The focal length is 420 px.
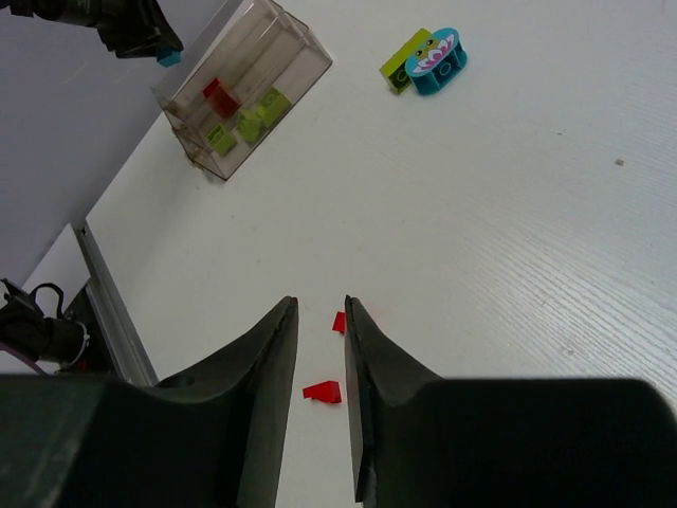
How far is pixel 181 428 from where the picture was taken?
4.8 cm

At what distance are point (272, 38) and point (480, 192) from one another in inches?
18.03

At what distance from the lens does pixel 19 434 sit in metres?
0.031

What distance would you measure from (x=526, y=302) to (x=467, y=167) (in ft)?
0.468

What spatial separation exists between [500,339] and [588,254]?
94mm

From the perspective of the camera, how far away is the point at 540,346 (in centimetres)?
31.5

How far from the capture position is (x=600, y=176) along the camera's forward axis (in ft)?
1.092

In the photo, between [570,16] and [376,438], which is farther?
[570,16]

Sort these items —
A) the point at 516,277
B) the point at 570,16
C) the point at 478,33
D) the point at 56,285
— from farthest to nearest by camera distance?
the point at 56,285 → the point at 478,33 → the point at 570,16 → the point at 516,277

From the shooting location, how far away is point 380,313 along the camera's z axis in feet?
1.299

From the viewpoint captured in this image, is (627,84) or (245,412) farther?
(627,84)

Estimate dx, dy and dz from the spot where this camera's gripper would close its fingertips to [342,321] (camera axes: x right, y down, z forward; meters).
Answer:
(0.010, 0.042, 0.250)

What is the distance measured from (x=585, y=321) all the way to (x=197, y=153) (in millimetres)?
505

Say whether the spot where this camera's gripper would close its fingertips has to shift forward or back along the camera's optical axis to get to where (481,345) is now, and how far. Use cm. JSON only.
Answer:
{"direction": "forward", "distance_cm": 18.8}

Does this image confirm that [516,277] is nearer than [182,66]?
Yes

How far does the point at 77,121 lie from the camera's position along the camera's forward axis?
0.737 m

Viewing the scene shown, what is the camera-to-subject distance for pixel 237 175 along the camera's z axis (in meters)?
0.586

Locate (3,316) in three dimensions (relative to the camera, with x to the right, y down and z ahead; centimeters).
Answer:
(-42.7, 7.2, 52.1)

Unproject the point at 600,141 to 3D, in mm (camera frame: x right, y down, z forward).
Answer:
(218, -99, 342)

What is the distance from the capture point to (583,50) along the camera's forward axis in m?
0.376

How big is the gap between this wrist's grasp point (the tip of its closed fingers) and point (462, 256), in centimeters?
25.2

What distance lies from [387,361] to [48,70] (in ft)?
2.727

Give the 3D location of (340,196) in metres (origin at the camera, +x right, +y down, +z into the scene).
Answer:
(0.001, -0.073, 0.473)

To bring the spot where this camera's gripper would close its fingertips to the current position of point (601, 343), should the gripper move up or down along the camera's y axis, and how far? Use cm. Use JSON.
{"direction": "down", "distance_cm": 4.3}

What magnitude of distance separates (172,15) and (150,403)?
0.873 metres

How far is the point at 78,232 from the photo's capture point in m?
0.809

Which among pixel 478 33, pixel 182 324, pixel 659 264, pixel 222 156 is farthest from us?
pixel 222 156
